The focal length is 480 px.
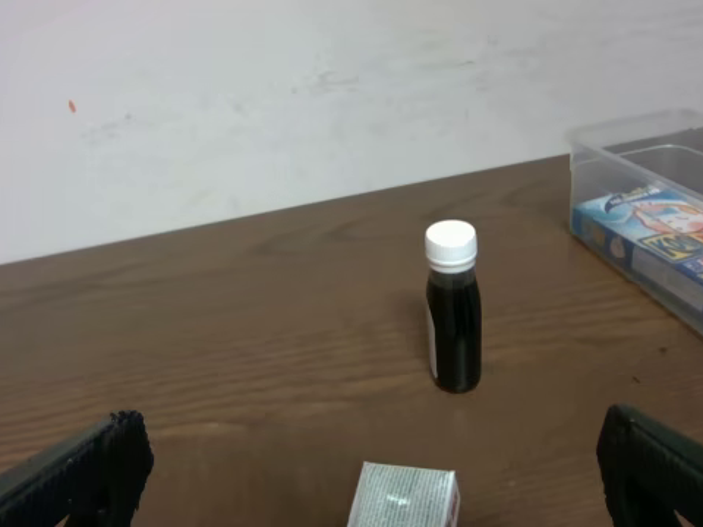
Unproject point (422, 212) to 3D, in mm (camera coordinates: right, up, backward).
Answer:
(83, 59, -554)

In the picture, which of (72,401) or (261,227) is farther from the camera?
(261,227)

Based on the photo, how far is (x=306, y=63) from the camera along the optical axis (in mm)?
540

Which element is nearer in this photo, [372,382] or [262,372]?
[372,382]

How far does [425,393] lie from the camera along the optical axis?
32.4 cm

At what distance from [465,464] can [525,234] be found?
0.904 feet

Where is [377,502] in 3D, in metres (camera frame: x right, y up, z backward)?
(0.013, -0.117, -0.231)

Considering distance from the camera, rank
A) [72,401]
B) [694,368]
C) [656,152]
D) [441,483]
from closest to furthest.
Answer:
[441,483]
[694,368]
[72,401]
[656,152]

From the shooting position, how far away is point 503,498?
0.25m

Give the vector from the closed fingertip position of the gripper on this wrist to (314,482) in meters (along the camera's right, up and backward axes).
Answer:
(-0.023, -0.095, -0.184)

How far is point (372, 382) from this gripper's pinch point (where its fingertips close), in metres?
0.25

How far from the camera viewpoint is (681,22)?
1.898 feet

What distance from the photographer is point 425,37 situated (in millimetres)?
543

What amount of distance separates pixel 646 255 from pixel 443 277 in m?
0.20

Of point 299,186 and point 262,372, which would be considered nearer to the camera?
point 262,372

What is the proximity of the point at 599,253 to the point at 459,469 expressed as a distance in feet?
0.84

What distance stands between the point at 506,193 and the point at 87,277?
19.43 inches

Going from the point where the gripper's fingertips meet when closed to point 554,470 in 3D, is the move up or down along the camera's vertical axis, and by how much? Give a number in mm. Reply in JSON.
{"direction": "down", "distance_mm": 82}

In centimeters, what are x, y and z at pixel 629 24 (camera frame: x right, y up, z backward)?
(34.0, 29.3, -57.0)

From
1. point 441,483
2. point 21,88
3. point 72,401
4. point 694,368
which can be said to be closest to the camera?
point 441,483

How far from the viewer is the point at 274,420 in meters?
0.32

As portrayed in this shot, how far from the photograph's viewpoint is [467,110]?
23.33 inches

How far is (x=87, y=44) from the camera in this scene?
1.665ft

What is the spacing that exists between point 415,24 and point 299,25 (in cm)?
13.0

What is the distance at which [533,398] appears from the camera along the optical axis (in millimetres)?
305

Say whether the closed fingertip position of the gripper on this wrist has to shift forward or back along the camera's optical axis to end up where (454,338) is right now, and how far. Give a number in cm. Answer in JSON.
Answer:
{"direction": "forward", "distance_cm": 20.0}

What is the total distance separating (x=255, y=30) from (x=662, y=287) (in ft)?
1.53
